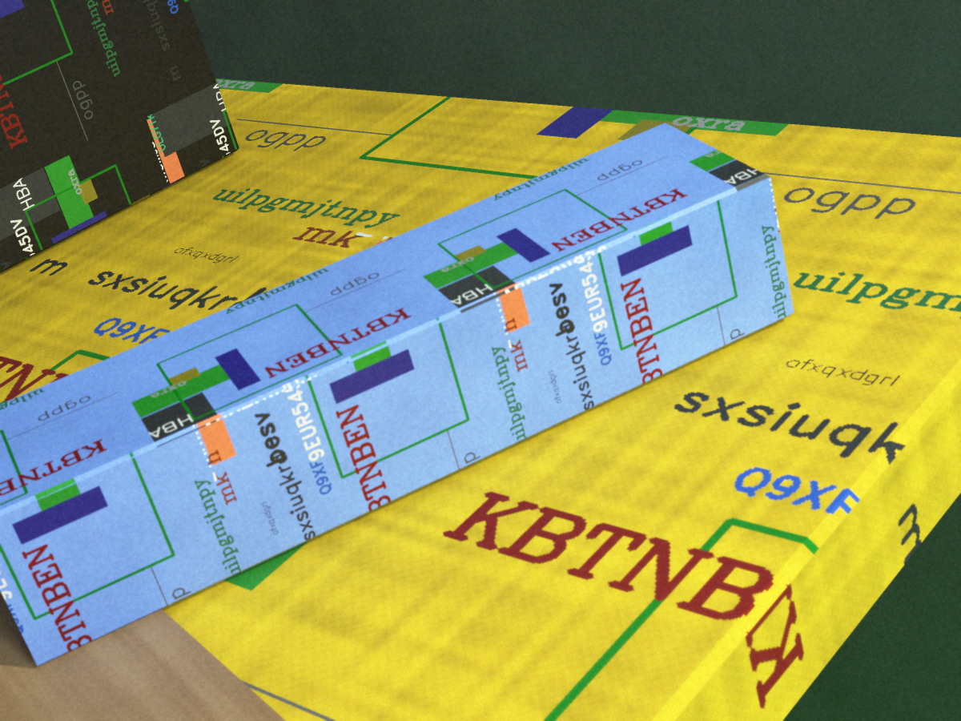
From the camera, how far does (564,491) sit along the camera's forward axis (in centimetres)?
33.7

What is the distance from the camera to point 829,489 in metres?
0.316

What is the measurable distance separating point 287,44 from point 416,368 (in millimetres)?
430

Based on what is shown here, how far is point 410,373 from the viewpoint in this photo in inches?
13.22

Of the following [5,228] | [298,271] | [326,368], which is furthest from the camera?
[5,228]

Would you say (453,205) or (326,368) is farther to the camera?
(453,205)

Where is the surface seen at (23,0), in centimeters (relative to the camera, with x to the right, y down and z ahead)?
(-13.2, -10.4, 48.4)

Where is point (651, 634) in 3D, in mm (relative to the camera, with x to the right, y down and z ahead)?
(30, 48, 294)

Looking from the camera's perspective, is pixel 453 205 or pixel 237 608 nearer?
pixel 237 608

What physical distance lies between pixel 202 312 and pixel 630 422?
0.145 m

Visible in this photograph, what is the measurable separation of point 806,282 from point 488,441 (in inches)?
3.47

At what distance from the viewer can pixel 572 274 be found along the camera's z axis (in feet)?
1.124

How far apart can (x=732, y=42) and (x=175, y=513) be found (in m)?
0.327

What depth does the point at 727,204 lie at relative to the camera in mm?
352

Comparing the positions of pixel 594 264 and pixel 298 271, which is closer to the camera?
pixel 594 264

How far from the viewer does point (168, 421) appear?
0.325 meters

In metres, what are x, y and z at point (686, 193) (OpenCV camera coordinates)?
(0.044, -0.035, 0.355)

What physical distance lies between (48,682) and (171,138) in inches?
9.51

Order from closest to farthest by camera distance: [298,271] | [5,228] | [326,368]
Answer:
[326,368]
[298,271]
[5,228]

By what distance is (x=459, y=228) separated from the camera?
1.205ft

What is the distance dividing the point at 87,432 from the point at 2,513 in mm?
26

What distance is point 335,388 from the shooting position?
1.083ft

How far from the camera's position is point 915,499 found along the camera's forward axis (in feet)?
1.093
